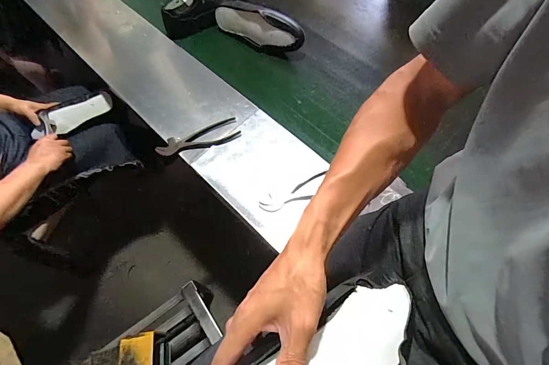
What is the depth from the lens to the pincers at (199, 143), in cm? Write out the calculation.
Opposite edges: (155, 152), (236, 122)
Actual size across the line of sight ≈ 20.1 cm
Size in the image = √((236 - 155)² + (152 - 122)²) = 86 px
Focal length ≈ 320 px
Depth = focal length · actual size / size in the image = 320 · 20.1 / 86 = 74.8 cm
